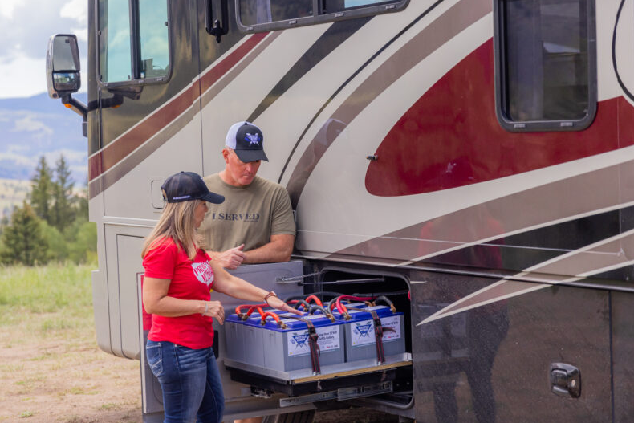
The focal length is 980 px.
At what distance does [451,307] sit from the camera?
4119 millimetres

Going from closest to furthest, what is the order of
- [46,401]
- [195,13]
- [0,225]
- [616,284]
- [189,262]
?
1. [616,284]
2. [189,262]
3. [195,13]
4. [46,401]
5. [0,225]

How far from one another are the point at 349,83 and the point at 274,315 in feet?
3.73

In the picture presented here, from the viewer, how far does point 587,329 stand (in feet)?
11.8

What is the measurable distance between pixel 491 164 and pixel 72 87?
360 cm

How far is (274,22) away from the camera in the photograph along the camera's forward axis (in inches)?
196

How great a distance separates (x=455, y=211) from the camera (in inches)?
161

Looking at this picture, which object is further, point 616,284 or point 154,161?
point 154,161

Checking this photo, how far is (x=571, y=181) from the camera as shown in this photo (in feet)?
11.9

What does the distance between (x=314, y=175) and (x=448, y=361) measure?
3.90 feet

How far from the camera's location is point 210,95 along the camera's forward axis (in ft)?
17.9

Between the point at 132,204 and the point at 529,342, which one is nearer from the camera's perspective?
the point at 529,342

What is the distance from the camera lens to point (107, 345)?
21.1ft

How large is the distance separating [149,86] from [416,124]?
7.21ft

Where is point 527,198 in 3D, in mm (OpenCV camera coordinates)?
(814, -50, 3800)

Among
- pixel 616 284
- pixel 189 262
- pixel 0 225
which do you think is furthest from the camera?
pixel 0 225

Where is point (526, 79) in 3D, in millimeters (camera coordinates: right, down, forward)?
(812, -511, 3823)

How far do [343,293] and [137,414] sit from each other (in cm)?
257

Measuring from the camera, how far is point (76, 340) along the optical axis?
985cm

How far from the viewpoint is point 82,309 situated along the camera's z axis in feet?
38.7

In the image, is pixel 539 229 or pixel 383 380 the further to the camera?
pixel 383 380

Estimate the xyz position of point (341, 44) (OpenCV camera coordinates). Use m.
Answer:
(0.12, -0.79, 4.63)

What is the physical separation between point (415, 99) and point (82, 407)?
13.4 feet
